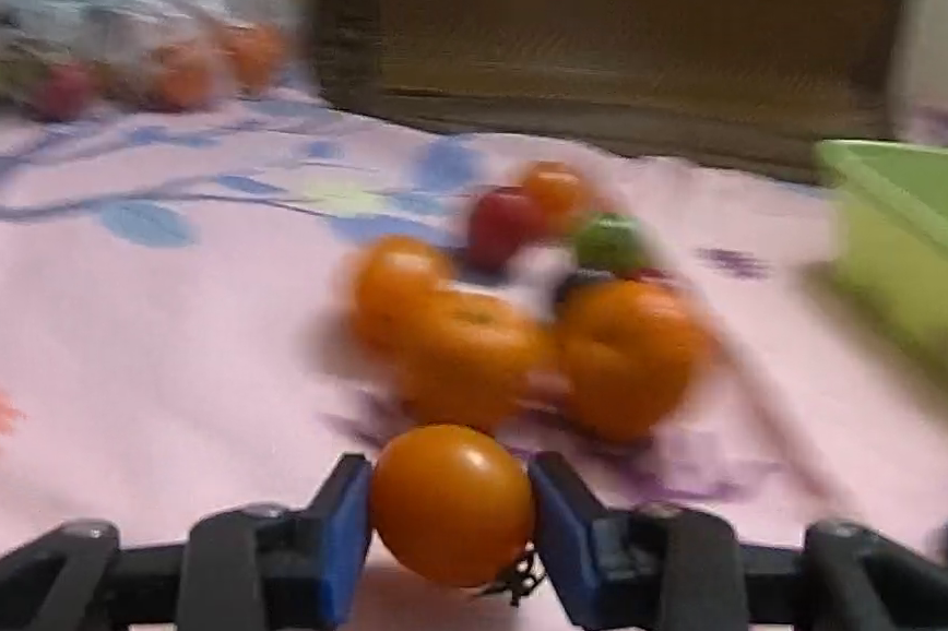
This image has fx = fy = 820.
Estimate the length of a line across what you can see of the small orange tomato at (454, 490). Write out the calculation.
Physical size ≈ 2.9 cm
Opposite edges: (441, 587), (464, 427)
Size in the image = √((464 − 441)² + (587 − 427)²) = 162 px
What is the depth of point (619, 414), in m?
0.20
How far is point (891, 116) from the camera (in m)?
0.50
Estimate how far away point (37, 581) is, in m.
0.08
